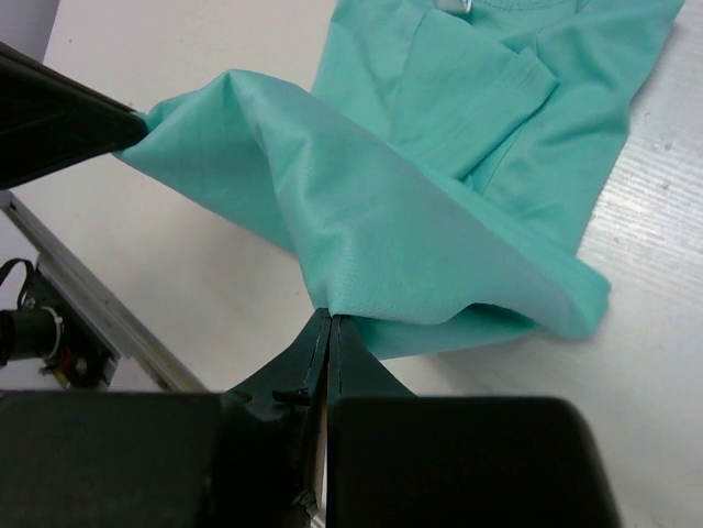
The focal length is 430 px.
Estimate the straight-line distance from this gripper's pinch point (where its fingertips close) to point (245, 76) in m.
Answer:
0.12

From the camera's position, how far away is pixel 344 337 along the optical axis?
112mm

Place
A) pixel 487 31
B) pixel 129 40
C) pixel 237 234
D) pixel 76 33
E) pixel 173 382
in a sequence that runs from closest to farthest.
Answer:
pixel 487 31 < pixel 237 234 < pixel 173 382 < pixel 129 40 < pixel 76 33

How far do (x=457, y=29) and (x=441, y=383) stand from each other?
240 millimetres

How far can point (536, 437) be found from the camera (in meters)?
0.03

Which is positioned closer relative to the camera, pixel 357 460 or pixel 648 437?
pixel 357 460

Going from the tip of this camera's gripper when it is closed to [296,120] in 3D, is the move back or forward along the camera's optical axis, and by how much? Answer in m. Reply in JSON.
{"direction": "forward", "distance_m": 0.025}

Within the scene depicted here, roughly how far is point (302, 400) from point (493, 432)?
1.82 inches

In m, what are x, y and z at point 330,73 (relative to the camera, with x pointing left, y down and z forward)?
(0.018, -0.159, 0.345)

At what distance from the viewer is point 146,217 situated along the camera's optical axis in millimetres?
480

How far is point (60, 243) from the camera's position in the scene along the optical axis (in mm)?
576

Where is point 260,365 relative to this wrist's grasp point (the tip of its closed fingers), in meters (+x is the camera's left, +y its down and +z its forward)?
(0.075, 0.068, 0.235)

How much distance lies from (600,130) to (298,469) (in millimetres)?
264

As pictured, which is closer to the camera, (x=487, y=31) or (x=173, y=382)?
(x=487, y=31)

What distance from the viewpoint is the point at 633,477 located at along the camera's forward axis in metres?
0.24

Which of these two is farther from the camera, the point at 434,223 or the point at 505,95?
the point at 505,95

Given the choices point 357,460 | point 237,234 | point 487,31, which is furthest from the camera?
point 237,234

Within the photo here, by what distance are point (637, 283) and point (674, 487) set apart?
0.11 meters

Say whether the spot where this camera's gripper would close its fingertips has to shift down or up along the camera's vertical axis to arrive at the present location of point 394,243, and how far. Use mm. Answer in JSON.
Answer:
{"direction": "up", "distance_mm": 26}

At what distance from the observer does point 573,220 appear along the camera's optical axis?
0.835 ft

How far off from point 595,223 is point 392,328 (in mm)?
174

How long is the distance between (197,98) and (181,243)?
0.27m

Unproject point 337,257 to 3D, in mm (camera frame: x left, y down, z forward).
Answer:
(5, -4, 143)

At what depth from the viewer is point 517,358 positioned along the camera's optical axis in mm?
275

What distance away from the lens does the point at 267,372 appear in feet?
0.29

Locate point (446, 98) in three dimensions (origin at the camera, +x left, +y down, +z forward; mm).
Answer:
(-62, -113, 282)

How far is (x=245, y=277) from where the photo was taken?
1.308 feet
